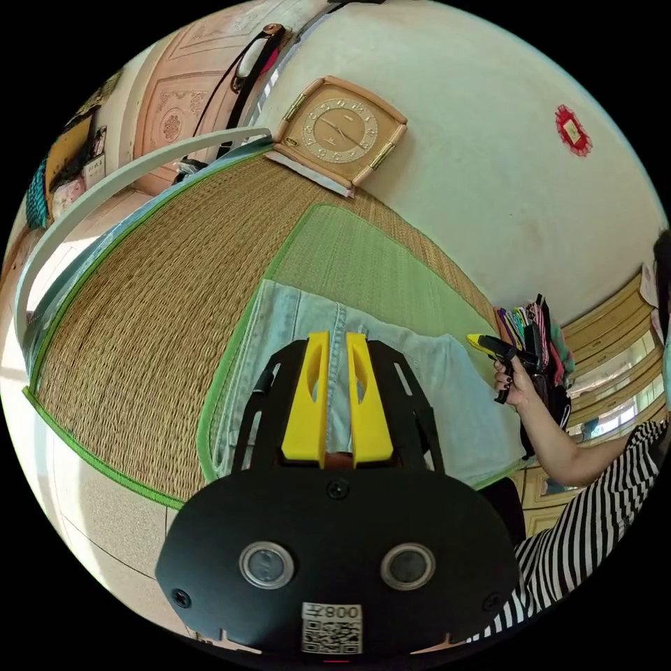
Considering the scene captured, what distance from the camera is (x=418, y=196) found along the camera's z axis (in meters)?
0.740

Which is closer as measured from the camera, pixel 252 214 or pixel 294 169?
pixel 252 214

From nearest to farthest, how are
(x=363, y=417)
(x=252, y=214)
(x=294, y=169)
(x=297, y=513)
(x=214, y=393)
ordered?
(x=297, y=513), (x=363, y=417), (x=214, y=393), (x=252, y=214), (x=294, y=169)

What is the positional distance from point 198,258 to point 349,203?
59.8 centimetres

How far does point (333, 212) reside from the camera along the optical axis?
1.837 feet

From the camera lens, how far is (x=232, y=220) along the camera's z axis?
1.166 ft

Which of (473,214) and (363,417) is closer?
(363,417)

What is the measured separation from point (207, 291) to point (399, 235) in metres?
0.754

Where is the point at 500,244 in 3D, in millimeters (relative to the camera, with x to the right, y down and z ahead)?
(912, -555, 799)

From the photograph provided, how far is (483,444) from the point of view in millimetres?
518

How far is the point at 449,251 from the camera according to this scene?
0.949m

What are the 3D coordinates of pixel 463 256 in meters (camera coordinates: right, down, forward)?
(0.729, -0.506, 0.951)

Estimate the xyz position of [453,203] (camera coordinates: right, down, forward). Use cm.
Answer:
(55.4, -67.8, 71.6)

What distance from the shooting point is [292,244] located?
0.415 m

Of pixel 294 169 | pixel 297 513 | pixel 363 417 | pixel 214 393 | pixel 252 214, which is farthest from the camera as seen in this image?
pixel 294 169

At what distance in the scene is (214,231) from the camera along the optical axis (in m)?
0.322

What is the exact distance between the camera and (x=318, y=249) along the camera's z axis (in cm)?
45.1

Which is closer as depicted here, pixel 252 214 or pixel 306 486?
pixel 306 486

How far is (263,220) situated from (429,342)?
550mm

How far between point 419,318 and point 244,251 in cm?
49.6

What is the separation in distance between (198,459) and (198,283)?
0.270 m

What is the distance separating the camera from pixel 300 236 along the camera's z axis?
17.29 inches

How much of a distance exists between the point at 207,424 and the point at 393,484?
0.836 feet
